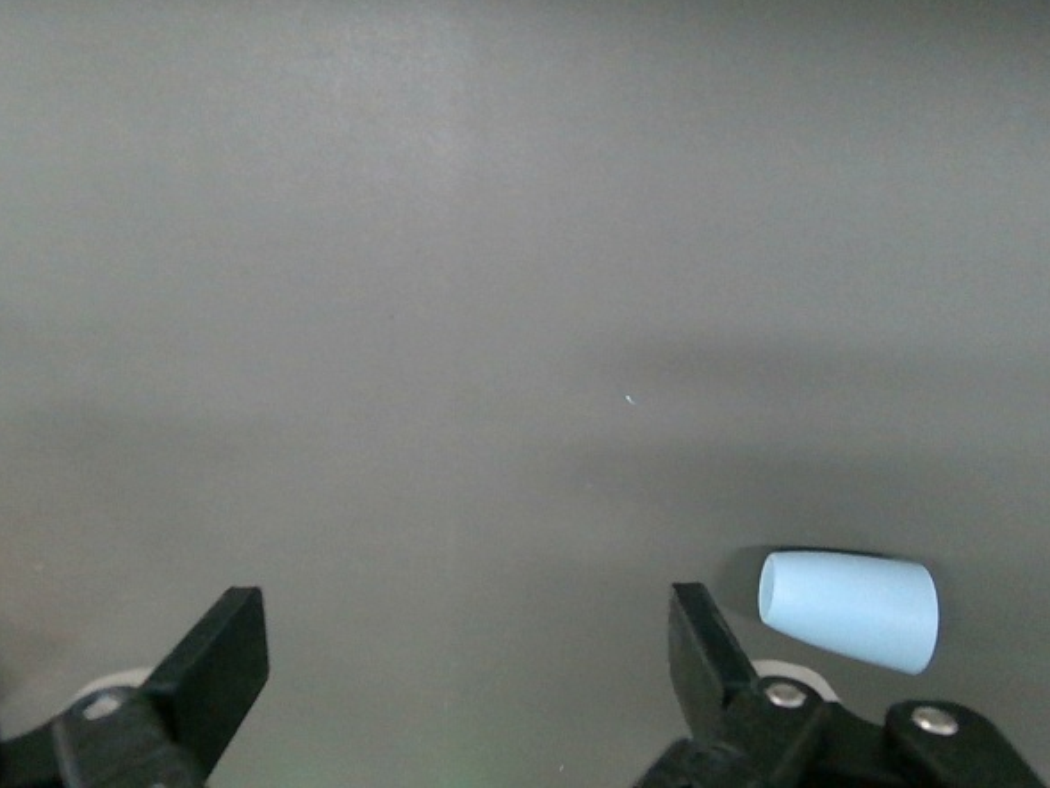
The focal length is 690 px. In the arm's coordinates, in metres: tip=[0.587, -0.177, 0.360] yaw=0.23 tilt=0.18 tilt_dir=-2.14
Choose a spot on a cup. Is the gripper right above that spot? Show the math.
Cup: at (847, 610)
Going straight down, the gripper lands at: (563, 346)
Gap right in the image ≈ 0.200 m
Gap up in the image ≈ -0.174 m
Image right, in the arm's axes = (cos(yaw), sin(yaw)) = (cos(0.23), sin(0.23)) = (0.974, 0.228)
Image up, in the arm's axes = (-sin(yaw), cos(yaw)) = (-0.228, 0.974)
Move = gap right × image right + gap up × image up = 0.200 × (0.974, 0.228) + (-0.174) × (-0.228, 0.974) = (0.234, -0.124) m
Goal = tip + move = (0.587, -0.177) + (0.234, -0.124) = (0.821, -0.301) m
Length of the move = √(0.234² + (-0.124)²) = 0.265 m
Lined up (within 0.02 m)? 0.265 ≥ 0.02, so no
